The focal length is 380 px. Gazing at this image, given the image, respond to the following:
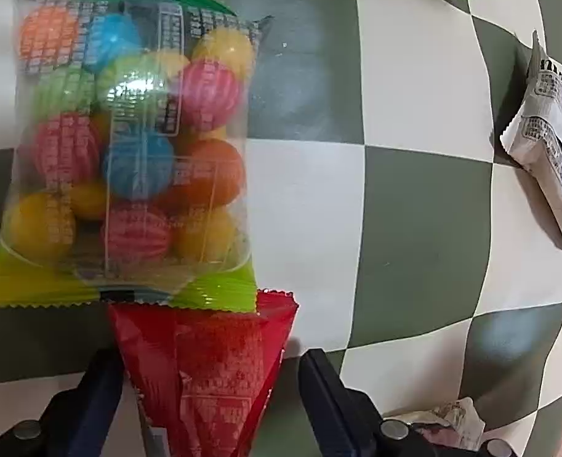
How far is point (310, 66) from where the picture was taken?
0.11 meters

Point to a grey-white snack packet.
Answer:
(557, 134)

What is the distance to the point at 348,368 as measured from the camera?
5.11 inches

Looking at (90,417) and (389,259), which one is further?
(389,259)

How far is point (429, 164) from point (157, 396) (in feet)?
0.40

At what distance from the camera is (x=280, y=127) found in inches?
4.40

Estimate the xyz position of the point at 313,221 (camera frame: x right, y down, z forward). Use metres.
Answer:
(0.010, -0.002, 0.119)

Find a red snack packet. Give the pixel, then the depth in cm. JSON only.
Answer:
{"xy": [206, 386], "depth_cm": 8.2}

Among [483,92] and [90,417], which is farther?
[483,92]

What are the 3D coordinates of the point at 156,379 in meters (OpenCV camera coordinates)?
(-0.028, 0.036, 0.081)

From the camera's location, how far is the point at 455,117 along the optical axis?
0.14m

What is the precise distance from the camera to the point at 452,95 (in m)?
0.14

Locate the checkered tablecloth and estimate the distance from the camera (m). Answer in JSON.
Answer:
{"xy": [391, 207], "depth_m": 0.129}

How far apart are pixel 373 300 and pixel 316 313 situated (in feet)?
0.08

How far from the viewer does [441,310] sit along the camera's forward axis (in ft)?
0.47

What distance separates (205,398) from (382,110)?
0.351 ft

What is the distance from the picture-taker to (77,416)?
0.07m

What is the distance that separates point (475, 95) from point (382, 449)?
5.82 inches

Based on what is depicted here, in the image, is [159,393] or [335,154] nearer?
[159,393]

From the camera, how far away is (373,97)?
0.12m
